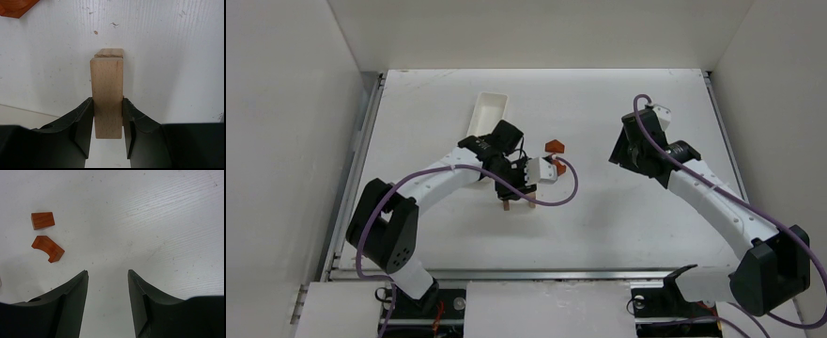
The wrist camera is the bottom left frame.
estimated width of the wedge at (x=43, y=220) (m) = 0.032
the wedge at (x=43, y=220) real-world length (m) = 0.045
